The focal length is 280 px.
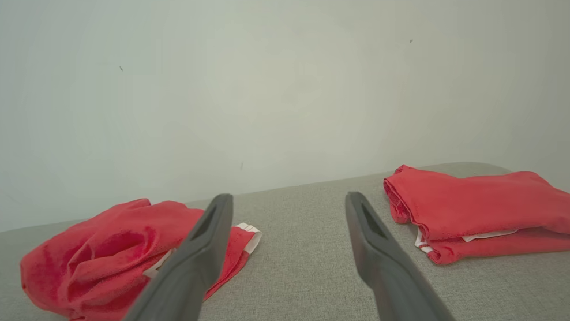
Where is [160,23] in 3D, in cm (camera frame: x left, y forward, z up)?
(23.3, 57.0, 25.5)

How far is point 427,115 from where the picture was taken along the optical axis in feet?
1.93

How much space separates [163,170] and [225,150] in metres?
0.15

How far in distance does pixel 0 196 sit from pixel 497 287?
99.1cm

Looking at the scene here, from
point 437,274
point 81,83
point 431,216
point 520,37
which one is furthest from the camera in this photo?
point 81,83

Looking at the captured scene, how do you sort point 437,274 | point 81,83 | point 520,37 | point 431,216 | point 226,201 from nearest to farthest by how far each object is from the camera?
1. point 226,201
2. point 437,274
3. point 431,216
4. point 520,37
5. point 81,83

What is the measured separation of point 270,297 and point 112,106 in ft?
1.82

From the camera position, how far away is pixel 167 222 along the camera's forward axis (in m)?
0.24

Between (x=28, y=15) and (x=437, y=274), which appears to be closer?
(x=437, y=274)

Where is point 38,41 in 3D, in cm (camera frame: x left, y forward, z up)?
(48.6, 59.1, 23.3)

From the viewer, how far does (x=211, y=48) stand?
0.58 m

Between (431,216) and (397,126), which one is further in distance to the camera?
(397,126)

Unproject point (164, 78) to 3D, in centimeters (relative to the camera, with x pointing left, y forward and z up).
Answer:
(24.0, 59.6, 16.2)

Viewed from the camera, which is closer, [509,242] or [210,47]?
[509,242]

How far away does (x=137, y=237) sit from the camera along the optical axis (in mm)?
218

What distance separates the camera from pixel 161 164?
64.8cm

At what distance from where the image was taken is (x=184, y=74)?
0.59 metres

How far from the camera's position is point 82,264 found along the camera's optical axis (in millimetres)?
202

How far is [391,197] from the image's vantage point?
1.163 feet

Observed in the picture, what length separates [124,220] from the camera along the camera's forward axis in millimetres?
228

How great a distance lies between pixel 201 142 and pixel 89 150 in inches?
9.87

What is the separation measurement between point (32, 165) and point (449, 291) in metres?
0.85

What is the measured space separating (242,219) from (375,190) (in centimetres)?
19.6
